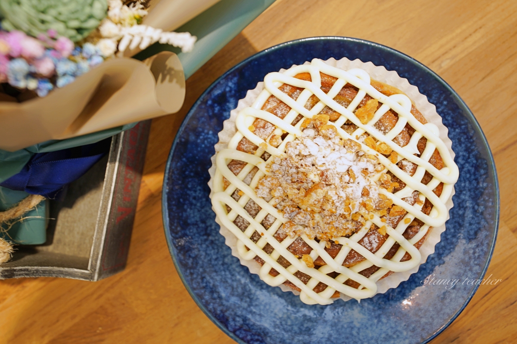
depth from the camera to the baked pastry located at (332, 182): 242 mm
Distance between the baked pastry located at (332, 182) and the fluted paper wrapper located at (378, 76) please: 94 mm
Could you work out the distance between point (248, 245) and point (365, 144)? 94 mm
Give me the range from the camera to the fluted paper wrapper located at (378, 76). 289 mm
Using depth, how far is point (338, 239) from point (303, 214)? 26 mm
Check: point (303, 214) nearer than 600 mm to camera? yes
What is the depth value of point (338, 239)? 254 mm
